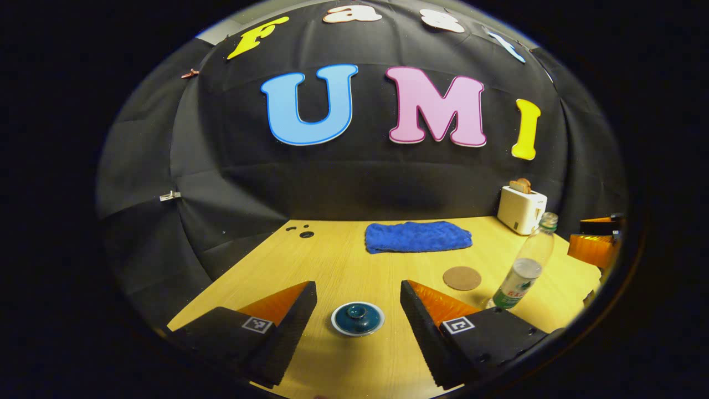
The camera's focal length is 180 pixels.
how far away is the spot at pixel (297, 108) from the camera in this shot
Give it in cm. 47.0 cm
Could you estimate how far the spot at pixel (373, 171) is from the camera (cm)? 57.1 cm
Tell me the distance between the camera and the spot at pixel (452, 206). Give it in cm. 60.8 cm
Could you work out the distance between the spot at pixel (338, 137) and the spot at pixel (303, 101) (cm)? 18.1 cm
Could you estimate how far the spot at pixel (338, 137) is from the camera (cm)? 51.7 cm
